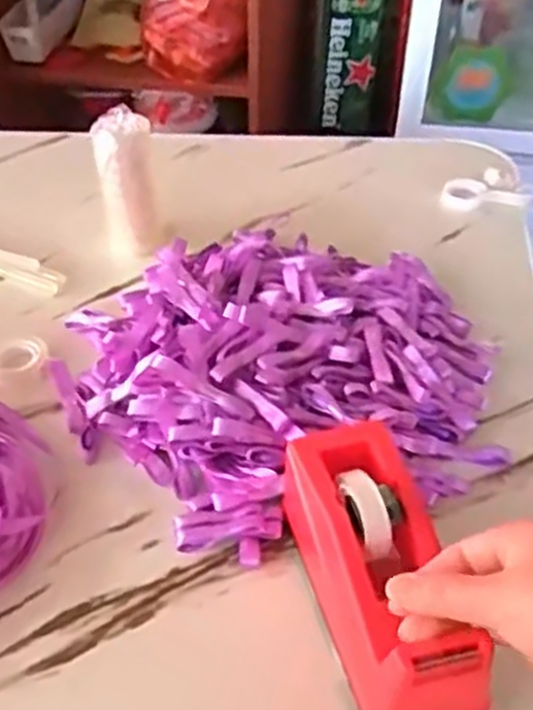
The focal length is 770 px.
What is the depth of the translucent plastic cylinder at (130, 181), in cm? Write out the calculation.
Endpoints: (116, 106), (141, 257)
Real size ≈ 12.8 cm
Size in pixels = √((141 - 116)² + (257 - 106)²) = 153 px
Depth = focal length · real size / size in pixels = 770 · 12.8 / 153 = 64.4 cm
